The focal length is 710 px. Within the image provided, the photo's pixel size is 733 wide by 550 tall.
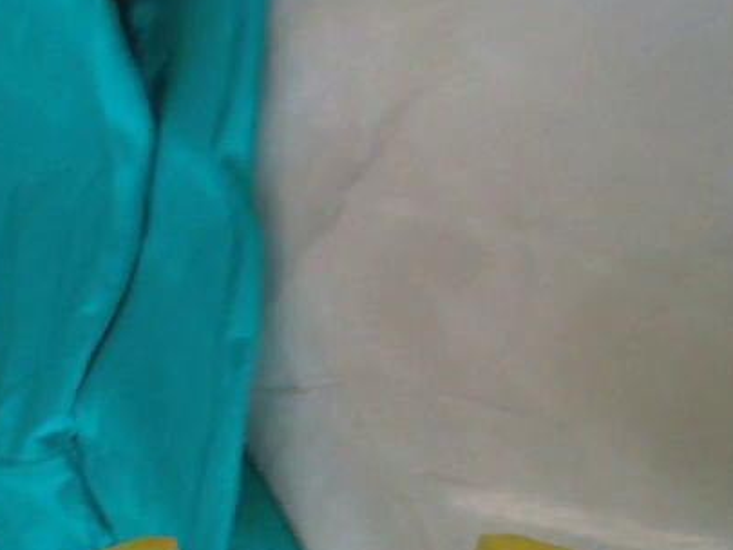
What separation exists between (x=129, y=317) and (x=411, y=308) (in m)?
0.085

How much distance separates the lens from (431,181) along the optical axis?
12.1 centimetres

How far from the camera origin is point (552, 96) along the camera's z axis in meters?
0.105

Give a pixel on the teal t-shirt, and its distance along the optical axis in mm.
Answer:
(51, 230), 197 mm

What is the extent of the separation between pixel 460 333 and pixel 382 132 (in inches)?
1.47

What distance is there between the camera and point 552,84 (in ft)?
0.345

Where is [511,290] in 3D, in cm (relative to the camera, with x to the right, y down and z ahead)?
(2.3, 0.3, 11.5)

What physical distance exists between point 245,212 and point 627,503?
0.290 ft

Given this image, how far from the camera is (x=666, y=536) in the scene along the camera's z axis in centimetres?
10.6

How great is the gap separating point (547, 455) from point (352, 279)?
4.7 centimetres

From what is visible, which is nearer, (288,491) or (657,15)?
(657,15)

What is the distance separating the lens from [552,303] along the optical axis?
111 mm

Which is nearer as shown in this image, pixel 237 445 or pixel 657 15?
pixel 657 15

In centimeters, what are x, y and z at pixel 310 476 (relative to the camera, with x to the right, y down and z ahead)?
(-1.2, 4.4, 15.4)

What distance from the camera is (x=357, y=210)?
5.20 inches

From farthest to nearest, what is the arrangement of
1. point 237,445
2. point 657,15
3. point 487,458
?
point 237,445 > point 487,458 > point 657,15

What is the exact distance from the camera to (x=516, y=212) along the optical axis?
0.369 ft

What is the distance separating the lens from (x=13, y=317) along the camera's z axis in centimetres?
20.1
